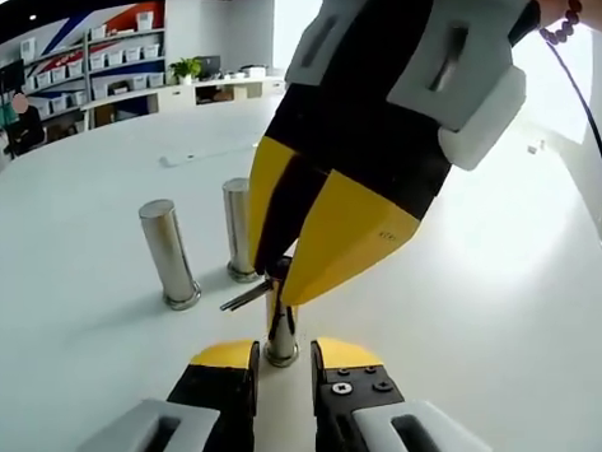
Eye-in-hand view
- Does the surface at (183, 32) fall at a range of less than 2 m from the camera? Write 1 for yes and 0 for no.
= 0
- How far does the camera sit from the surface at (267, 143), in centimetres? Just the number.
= 9.2
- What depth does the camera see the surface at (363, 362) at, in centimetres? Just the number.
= 8.4
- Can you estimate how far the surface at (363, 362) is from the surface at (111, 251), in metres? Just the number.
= 0.208
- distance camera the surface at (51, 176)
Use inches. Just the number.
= 12.7
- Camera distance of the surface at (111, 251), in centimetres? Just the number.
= 18.4
